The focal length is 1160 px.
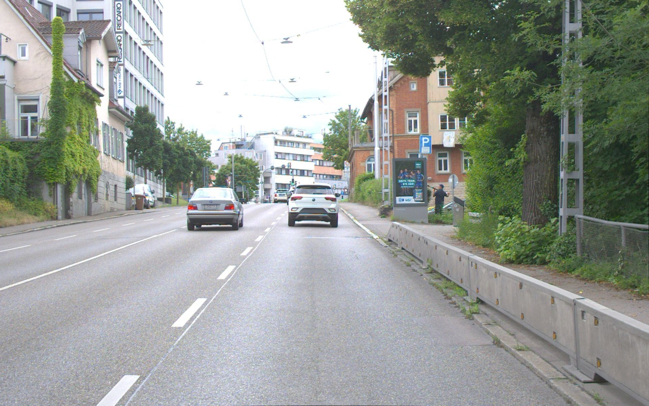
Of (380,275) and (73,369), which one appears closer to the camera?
(73,369)

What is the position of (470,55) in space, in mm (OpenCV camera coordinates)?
(3460, -3318, 27001)

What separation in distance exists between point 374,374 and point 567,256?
10.0 meters

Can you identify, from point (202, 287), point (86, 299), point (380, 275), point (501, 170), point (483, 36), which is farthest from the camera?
point (501, 170)

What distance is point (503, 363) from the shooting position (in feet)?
32.6

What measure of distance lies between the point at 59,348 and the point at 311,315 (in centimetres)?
372

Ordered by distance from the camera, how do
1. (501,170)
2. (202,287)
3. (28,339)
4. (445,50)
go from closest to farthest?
(28,339) → (202,287) → (445,50) → (501,170)

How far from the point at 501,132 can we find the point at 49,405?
2234 centimetres

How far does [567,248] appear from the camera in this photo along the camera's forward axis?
1866cm

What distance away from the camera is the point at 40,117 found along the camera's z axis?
58520mm

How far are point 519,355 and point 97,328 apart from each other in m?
4.44

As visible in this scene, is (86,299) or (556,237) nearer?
(86,299)

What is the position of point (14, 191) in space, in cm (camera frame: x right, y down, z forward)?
(-1307, -31, 4920)

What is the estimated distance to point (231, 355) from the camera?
10.3 metres

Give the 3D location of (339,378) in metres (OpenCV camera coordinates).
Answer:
(0.13, 1.39, 9.05)

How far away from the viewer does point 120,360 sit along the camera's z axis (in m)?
9.80

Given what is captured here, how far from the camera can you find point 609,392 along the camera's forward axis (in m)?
8.16

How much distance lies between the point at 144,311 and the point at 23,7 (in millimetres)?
48083

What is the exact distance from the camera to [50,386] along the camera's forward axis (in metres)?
8.55

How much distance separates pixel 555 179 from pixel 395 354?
11.1 m

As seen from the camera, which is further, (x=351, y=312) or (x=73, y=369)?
(x=351, y=312)

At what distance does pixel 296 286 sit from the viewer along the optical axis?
669 inches

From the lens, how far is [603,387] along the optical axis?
8.31 m
